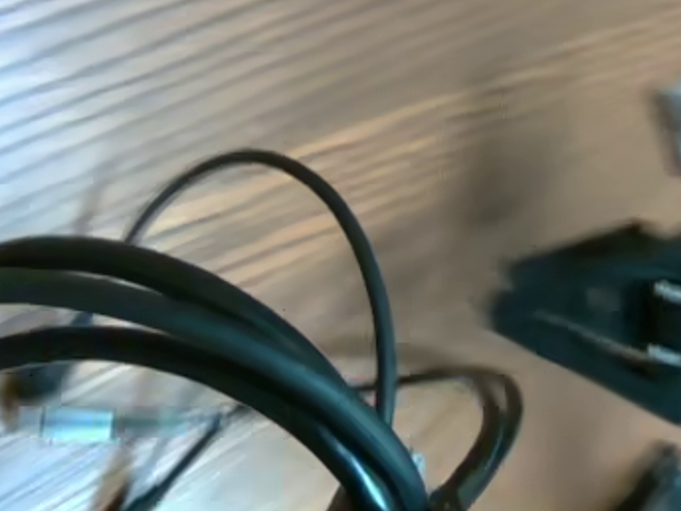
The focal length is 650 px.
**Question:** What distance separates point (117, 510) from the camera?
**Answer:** 10.2 in.

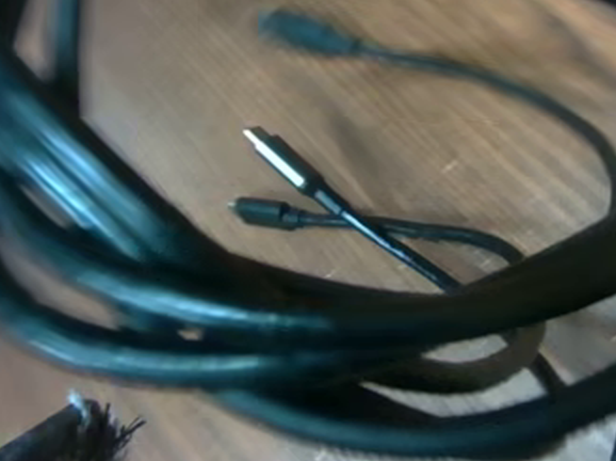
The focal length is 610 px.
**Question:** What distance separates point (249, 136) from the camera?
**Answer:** 9.8 in.

